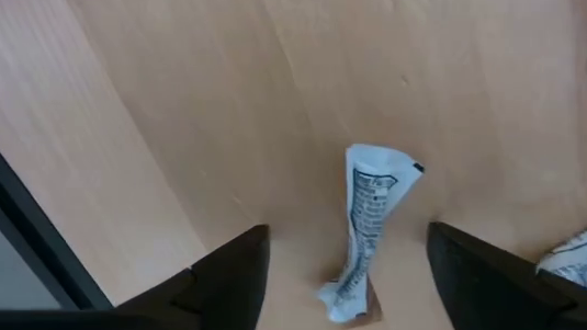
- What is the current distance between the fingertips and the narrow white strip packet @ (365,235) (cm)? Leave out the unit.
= 0.8
